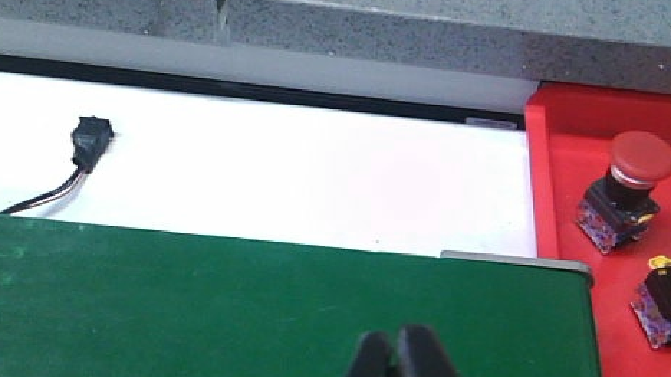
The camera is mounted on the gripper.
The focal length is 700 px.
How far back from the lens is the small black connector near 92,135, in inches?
18.7 in

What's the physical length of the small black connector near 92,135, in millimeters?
37 mm

